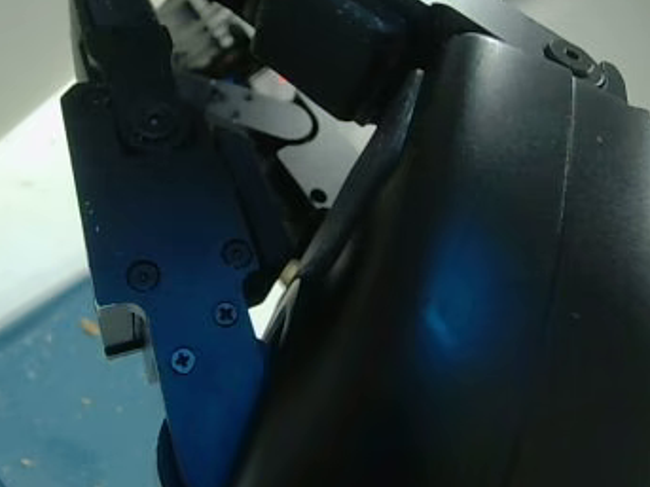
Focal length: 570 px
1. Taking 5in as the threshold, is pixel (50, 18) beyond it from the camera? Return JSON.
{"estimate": true}
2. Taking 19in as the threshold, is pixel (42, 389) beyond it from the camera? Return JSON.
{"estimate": false}
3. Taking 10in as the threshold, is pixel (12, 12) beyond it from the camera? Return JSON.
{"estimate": false}
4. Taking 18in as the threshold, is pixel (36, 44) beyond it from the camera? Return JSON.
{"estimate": false}
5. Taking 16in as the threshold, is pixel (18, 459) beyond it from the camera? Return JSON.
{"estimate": false}
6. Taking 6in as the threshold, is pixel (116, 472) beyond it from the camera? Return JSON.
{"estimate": true}
